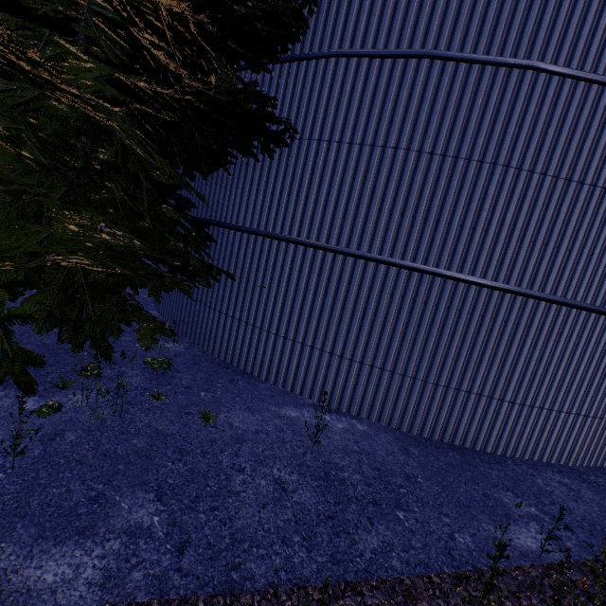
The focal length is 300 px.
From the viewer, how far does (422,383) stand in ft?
16.9

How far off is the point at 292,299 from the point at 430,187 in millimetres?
2959

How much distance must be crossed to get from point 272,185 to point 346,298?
2.57 metres

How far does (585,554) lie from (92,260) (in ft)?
21.4

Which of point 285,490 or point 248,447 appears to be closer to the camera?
point 285,490

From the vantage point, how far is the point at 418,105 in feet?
15.3

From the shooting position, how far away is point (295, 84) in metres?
5.40

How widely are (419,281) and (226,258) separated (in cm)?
383

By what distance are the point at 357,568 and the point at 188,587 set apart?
1.45 m

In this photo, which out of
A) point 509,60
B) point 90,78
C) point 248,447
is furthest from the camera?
point 509,60

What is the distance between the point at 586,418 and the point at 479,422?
1934mm

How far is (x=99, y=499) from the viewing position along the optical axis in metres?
2.83

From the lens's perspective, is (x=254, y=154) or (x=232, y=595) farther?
(x=254, y=154)

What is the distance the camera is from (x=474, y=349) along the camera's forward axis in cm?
499

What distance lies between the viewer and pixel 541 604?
270 centimetres

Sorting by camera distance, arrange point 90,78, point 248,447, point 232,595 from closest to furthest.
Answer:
point 232,595 → point 90,78 → point 248,447

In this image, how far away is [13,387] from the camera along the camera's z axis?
13.4 ft

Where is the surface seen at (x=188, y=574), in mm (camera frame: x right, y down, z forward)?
(-902, 2144, 2395)

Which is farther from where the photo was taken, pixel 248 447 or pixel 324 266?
pixel 324 266

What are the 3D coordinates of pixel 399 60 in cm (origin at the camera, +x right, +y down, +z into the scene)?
(149, -376, 469)

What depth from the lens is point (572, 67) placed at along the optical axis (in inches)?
168

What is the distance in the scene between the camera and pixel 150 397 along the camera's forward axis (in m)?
4.47

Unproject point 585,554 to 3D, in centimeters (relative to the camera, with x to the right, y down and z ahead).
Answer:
(328, 292, 352)
